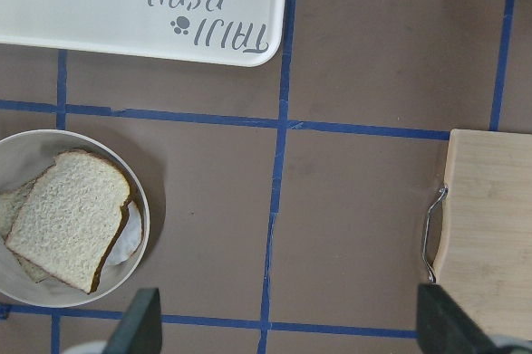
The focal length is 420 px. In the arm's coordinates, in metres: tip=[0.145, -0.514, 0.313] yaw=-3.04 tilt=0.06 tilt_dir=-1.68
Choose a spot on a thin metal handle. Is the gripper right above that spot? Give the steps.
Thin metal handle: at (443, 191)
Spot straight below the gripper: (263, 180)
Error right in the image ≈ 0.200 m
Error up in the image ≈ -0.016 m
Image right, in the arm's axes = (cos(yaw), sin(yaw)) = (cos(-3.04), sin(-3.04)) = (-0.995, -0.101)
Image up, in the arm's axes = (-sin(yaw), cos(yaw)) = (0.101, -0.995)
Move = error right · image right + error up · image up = 0.200 · (-0.995, -0.101) + (-0.016) · (0.101, -0.995) = (-0.201, -0.004) m
Target = tip + move = (0.145, -0.514) + (-0.201, -0.004) = (-0.056, -0.518) m
Distance to move = √((-0.201)² + (-0.004)²) = 0.201 m
Lined up (within 0.02 m)? 0.201 ≥ 0.02, so no
